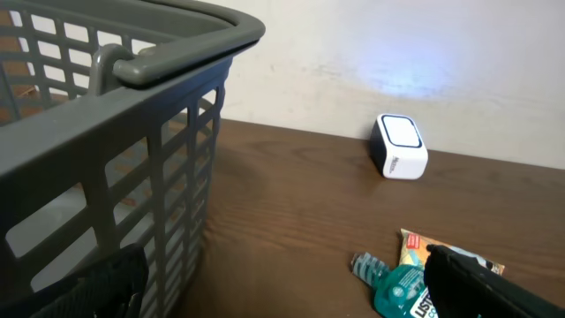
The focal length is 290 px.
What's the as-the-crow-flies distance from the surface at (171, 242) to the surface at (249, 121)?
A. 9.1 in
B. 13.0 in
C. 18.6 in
C
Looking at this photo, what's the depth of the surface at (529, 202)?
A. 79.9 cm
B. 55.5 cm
B
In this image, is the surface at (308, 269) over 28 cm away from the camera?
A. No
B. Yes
B
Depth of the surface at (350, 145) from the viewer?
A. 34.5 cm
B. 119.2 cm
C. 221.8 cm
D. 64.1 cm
D
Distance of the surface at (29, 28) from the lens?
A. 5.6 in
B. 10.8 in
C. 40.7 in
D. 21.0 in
B
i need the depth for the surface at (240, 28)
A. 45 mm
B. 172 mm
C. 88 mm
B
